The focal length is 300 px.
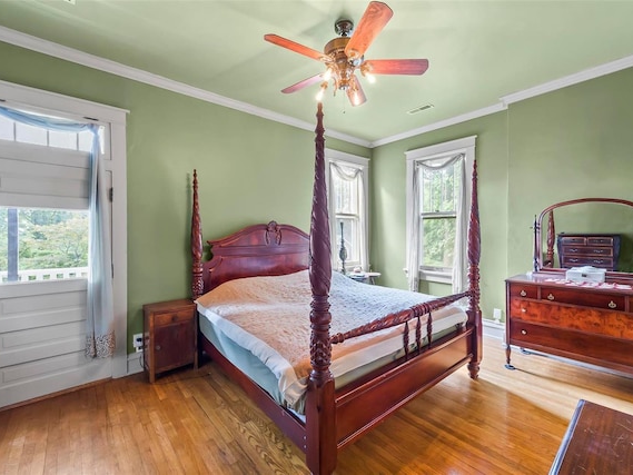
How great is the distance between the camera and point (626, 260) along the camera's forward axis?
2576mm

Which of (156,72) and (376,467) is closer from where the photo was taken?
(376,467)

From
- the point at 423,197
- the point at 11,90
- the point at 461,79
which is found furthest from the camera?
the point at 423,197

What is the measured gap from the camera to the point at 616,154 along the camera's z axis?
265 cm

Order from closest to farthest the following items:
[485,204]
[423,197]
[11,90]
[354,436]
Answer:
1. [354,436]
2. [11,90]
3. [485,204]
4. [423,197]

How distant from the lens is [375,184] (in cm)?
504

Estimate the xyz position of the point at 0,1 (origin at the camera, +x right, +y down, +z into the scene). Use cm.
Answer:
(-209, -157, 206)

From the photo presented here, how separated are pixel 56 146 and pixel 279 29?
81.7 inches

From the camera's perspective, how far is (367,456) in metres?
1.78

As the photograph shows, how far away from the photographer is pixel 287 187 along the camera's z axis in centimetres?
404

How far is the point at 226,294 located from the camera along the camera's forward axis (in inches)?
116

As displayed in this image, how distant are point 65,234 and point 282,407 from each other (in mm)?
2368

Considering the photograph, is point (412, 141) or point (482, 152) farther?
point (412, 141)

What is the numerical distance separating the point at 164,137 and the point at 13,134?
3.52ft

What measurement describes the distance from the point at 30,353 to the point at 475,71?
4558 millimetres

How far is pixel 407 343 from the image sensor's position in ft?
6.66

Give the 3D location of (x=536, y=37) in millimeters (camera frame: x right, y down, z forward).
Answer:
(1741, -1579, 2266)

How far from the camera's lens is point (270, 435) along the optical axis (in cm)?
199

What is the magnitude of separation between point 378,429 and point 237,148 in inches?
124

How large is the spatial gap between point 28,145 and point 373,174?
165 inches

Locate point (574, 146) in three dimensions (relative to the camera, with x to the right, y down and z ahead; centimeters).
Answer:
(262, -93, 290)

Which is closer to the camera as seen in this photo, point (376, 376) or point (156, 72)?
point (376, 376)

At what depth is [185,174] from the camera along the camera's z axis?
3199 millimetres
